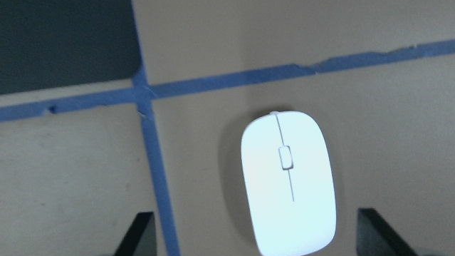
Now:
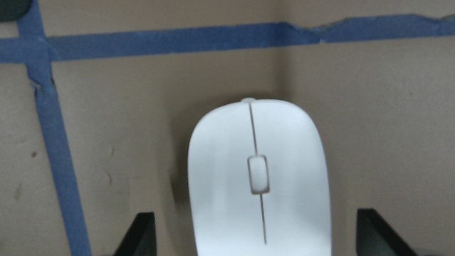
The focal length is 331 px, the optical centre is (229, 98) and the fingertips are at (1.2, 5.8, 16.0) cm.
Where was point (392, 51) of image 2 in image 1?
[360, 75]
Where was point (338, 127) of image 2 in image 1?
[332, 125]
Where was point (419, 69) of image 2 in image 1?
[378, 84]
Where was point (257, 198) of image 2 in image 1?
[286, 172]
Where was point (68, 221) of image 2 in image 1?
[160, 203]
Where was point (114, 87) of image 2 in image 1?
[190, 113]
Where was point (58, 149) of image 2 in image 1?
[154, 155]
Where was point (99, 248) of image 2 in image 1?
[180, 221]
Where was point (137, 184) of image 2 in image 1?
[205, 173]
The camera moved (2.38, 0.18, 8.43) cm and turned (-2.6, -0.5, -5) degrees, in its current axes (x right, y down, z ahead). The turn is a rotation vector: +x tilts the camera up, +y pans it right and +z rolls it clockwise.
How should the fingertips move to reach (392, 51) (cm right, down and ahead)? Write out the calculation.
Match in image 1: (360, 75)
Lens distortion: small
Corrected for the turn = (360, 75) rotated by (2.6, 0.5, 5) degrees = (366, 71)
Parallax in x = 366 − 392 = -26 px
Pixels from centre = 366 − 229 = 137 px
Depth = (focal length × move right − pixels from centre × move ahead) ÷ parallax = (331 × 2.38 − 137 × 8.43) ÷ (-26) = (787.78 − 1154.91) ÷ (-26) = -367.13 ÷ (-26) = 14.1 cm
Right of the camera = (x − centre x) × depth ÷ focal length = (392 − 229) × 14.1 ÷ 331 = 6.9 cm
Down from the camera = (y − centre y) × depth ÷ focal length = (51 − 98) × 14.1 ÷ 331 = -2.0 cm
From the fingertips = (right, down, depth) − fingertips = (6.9, -2.0, 14.1) − (1.2, 5.8, 16.0) = (5.7, -7.8, -1.9) cm
Between the fingers? no
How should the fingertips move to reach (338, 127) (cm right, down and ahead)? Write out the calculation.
Match in image 1: (332, 125)
Lens distortion: small
Corrected for the turn = (332, 125) rotated by (2.6, 0.5, 5) degrees = (333, 119)
Parallax in y = 119 − 127 = -8 px, too small to triangulate
Depth by eye ≈ 15.1 cm
Right of the camera = (x − centre x) × depth ÷ focal length = (338 − 229) × 15.1 ÷ 331 = 5.0 cm
Down from the camera = (y − centre y) × depth ÷ focal length = (127 − 98) × 15.1 ÷ 331 = 1.3 cm
From the fingertips = (right, down, depth) − fingertips = (5.0, 1.3, 15.1) − (1.2, 5.8, 16.0) = (3.8, -4.5, -0.9) cm
Between the fingers? no
